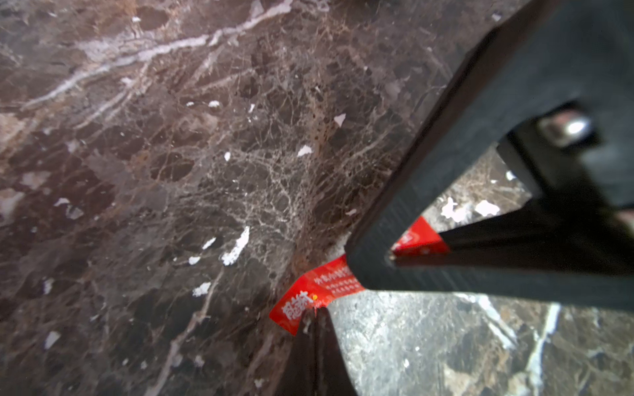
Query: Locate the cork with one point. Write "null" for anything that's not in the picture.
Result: null
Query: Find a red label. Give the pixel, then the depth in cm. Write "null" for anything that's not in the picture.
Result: (317, 291), 9.4 cm
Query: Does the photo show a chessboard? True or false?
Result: False.
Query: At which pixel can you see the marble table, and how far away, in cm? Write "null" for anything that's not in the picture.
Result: (171, 171), 11.0 cm
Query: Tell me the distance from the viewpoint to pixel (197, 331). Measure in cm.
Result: 9.8 cm.
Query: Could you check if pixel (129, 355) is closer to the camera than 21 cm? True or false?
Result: True.
